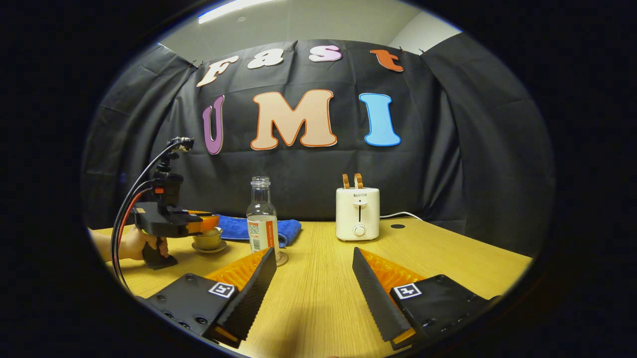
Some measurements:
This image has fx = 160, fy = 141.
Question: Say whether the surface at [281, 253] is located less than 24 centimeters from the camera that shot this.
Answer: No

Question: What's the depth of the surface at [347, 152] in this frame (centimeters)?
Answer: I'd estimate 60.3 centimeters.

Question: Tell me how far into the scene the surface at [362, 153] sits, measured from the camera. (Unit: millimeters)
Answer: Somewhere near 599 millimeters.

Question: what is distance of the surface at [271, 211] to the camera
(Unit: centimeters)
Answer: Its depth is about 28.4 centimeters.

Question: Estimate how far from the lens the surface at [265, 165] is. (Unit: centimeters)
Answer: Roughly 62.7 centimeters from the viewpoint.

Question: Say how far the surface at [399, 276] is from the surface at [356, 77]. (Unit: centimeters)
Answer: It's about 82.4 centimeters.

